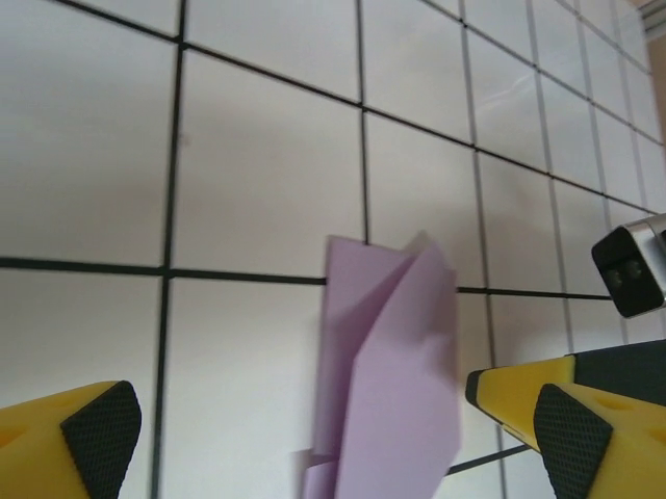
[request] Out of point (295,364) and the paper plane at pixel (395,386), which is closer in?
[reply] point (295,364)
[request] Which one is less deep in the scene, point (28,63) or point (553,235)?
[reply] point (28,63)
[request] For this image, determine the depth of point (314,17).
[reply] roughly 8.8 inches
